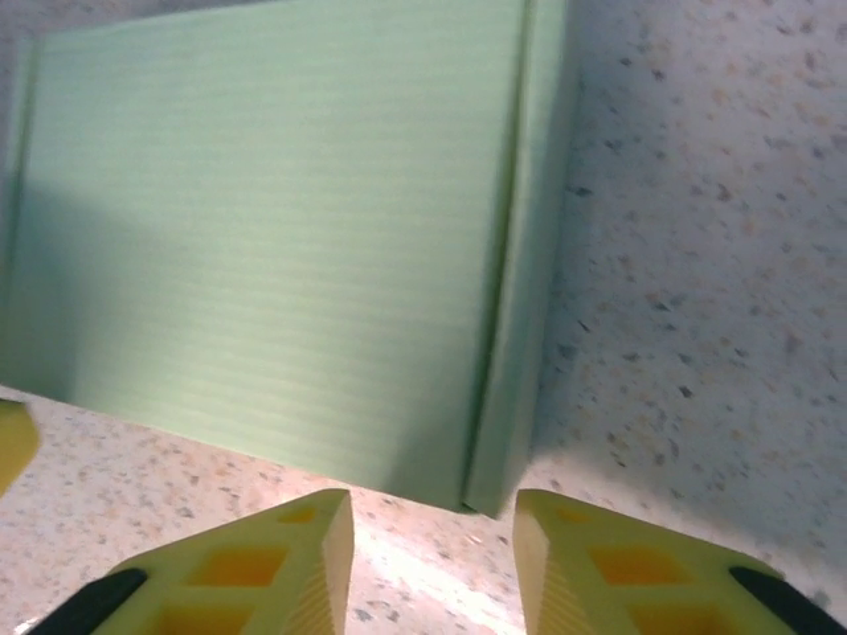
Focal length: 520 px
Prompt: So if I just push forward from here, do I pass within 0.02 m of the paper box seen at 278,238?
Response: no

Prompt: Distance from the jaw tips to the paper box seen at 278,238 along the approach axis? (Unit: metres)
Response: 0.040 m

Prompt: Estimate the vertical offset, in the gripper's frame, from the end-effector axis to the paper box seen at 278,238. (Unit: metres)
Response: up by 0.039 m

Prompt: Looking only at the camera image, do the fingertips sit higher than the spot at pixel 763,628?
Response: yes

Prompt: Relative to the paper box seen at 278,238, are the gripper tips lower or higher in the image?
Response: lower

